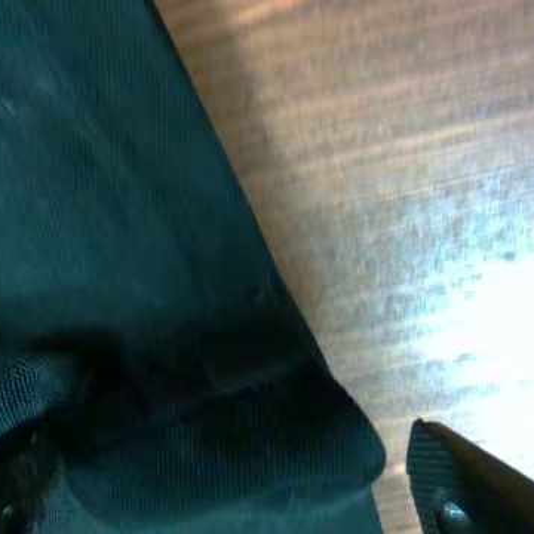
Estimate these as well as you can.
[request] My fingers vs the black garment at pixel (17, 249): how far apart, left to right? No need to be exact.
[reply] Left 5 cm
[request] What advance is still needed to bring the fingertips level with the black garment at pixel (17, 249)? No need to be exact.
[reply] 3 cm
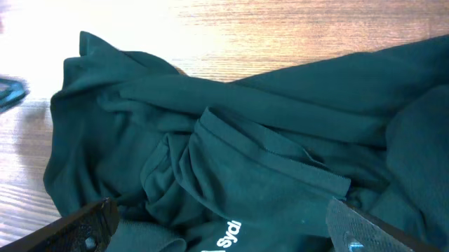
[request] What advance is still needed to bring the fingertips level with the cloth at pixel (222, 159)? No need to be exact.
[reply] 12 cm
